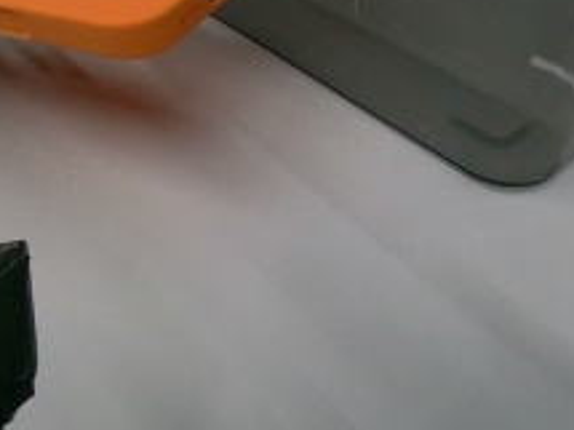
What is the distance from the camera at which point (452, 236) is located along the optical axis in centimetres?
18.4

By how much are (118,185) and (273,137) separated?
0.193 ft

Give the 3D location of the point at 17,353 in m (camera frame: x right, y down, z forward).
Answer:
(-0.034, 0.017, 0.071)

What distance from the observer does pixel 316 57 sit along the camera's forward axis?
9.70 inches

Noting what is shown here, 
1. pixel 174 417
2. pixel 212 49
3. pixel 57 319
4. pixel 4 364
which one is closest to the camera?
pixel 4 364

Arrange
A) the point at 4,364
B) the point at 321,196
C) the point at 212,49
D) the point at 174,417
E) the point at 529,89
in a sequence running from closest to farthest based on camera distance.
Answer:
the point at 4,364 → the point at 174,417 → the point at 321,196 → the point at 529,89 → the point at 212,49

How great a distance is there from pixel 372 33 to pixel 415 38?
0.061 ft

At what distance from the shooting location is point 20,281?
72 millimetres

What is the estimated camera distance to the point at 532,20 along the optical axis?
10.26 inches

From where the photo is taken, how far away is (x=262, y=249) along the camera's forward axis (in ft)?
0.596

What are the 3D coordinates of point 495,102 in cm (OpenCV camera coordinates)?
(7.8, -4.2, 22.3)

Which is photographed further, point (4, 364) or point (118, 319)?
point (118, 319)

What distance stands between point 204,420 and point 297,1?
20.3 cm

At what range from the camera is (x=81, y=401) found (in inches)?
5.91

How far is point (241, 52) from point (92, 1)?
10.0 cm

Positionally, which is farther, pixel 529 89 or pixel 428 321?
pixel 529 89

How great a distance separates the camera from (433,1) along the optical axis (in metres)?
0.274

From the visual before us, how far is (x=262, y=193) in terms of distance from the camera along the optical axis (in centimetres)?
19.8

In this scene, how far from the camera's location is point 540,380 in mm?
153

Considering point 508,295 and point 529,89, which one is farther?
point 529,89

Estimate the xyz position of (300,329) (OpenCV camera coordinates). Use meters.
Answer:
(0.004, 0.032, 0.163)

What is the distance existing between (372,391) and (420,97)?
12.2 cm
